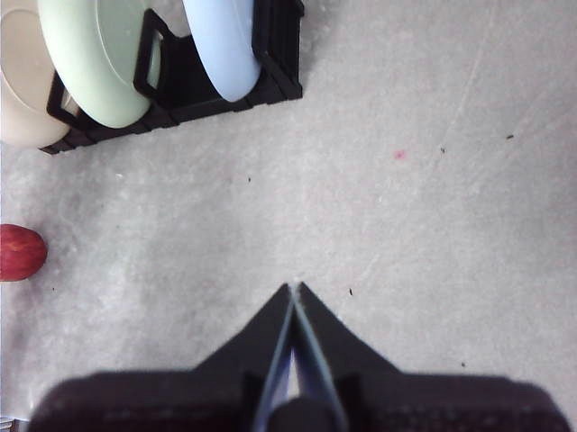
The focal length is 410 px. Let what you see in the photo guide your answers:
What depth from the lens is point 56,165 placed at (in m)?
0.58

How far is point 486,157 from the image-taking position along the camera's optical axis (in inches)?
13.33

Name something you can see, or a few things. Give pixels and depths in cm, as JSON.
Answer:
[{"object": "blue plate", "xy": [221, 45], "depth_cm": 32.8}, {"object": "apple", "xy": [20, 252], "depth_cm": 49.3}, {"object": "rack", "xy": [270, 81], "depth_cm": 41.2}]

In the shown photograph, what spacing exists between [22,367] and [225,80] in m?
0.44

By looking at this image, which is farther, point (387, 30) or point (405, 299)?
point (387, 30)

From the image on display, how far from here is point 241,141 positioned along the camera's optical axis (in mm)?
452

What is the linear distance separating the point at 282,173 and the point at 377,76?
13.3 cm

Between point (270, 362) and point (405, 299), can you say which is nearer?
point (270, 362)

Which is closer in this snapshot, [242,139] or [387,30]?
[387,30]

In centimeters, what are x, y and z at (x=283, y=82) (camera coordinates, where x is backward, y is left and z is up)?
(-40.9, 1.2, 13.3)

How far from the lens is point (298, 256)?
38.6cm

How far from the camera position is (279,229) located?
403mm

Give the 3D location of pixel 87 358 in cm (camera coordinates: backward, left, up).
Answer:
(-46.1, 23.5, -16.3)

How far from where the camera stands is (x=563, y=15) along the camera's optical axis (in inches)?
13.45

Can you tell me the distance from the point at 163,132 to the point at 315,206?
0.774ft

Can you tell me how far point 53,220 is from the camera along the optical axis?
549 millimetres

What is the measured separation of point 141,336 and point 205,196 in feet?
0.54

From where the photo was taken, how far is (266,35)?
37.2 centimetres
